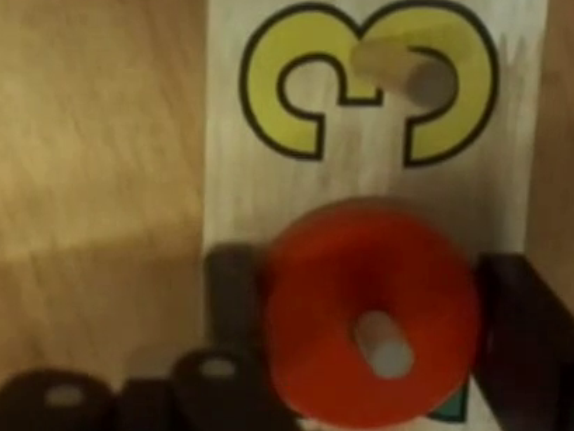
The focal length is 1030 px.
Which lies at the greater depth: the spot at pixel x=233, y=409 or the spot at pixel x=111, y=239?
The spot at pixel x=111, y=239
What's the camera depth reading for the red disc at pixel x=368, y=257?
6.5 inches
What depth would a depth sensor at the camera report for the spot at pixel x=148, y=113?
6.8 inches
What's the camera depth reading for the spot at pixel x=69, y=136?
6.8 inches
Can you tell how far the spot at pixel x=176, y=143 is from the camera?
6.9 inches
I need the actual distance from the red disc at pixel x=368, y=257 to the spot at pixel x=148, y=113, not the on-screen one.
1.7 inches
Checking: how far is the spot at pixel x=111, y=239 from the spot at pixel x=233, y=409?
2.7 inches
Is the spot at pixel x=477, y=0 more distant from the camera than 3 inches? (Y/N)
Y
